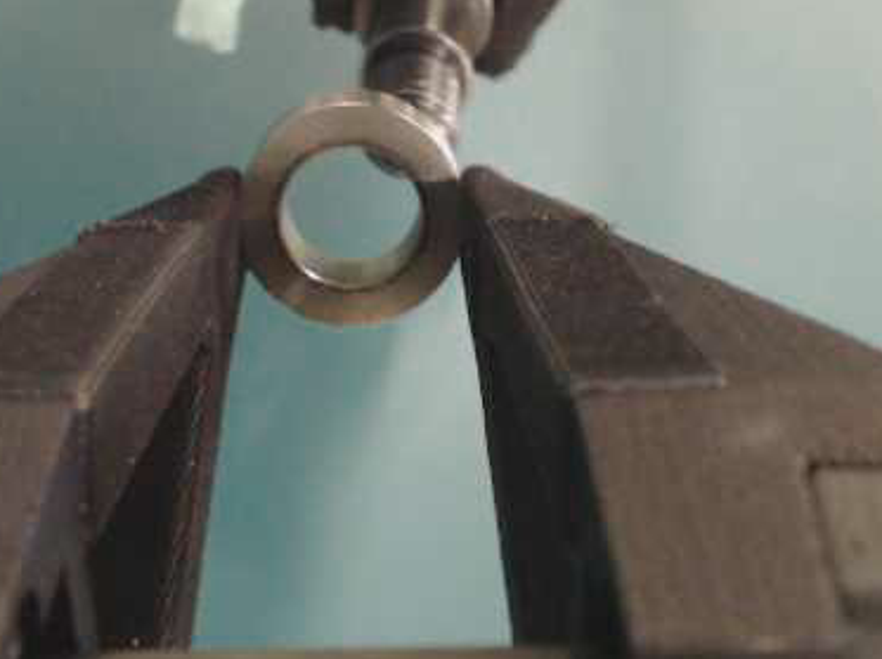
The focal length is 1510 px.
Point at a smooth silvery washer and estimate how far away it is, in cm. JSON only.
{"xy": [348, 291], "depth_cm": 16.0}
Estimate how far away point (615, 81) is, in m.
0.271
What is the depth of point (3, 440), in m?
0.078
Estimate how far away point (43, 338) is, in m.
0.093
